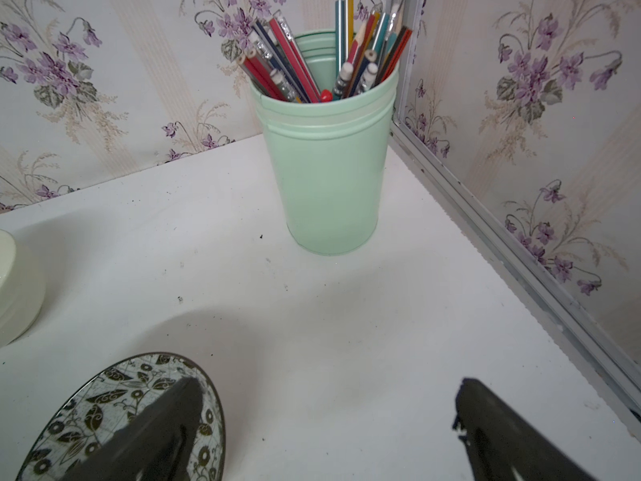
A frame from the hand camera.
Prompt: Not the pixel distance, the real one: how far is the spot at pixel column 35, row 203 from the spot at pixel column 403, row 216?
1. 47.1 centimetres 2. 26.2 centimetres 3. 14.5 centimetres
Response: 1

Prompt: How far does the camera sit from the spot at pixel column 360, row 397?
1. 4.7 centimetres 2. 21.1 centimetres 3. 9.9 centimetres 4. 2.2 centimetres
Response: 2

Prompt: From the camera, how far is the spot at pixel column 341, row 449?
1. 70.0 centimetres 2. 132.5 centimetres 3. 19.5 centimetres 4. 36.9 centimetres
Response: 3

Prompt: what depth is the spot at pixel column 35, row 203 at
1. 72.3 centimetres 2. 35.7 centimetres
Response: 2

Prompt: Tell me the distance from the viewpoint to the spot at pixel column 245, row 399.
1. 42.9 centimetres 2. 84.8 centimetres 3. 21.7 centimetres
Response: 3

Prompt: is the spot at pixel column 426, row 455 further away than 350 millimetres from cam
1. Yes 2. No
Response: 2

